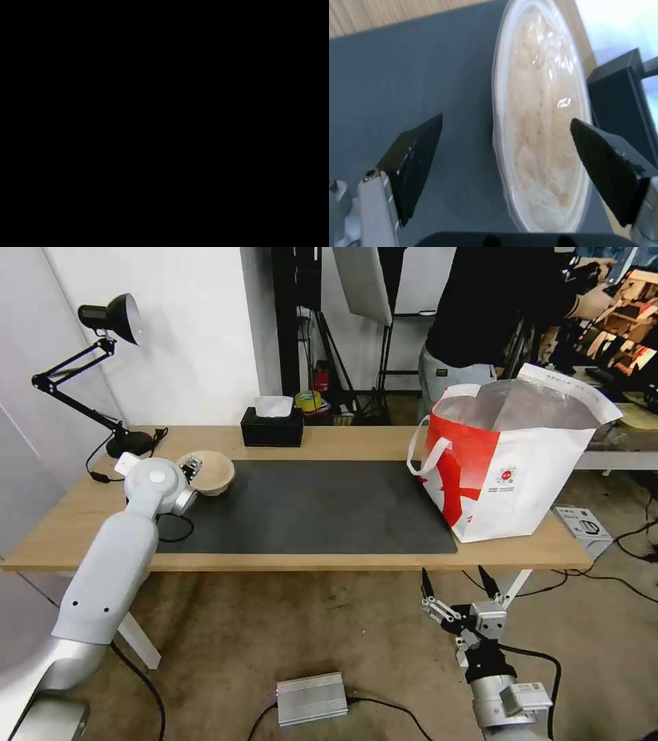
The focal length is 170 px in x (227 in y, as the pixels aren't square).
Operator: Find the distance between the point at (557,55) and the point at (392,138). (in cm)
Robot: 20.3 cm
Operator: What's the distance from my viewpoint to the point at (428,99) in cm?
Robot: 16.2 cm
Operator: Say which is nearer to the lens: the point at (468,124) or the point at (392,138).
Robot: the point at (392,138)
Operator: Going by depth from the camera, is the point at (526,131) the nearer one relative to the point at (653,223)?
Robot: no
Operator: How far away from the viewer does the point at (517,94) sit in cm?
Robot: 19.5 cm
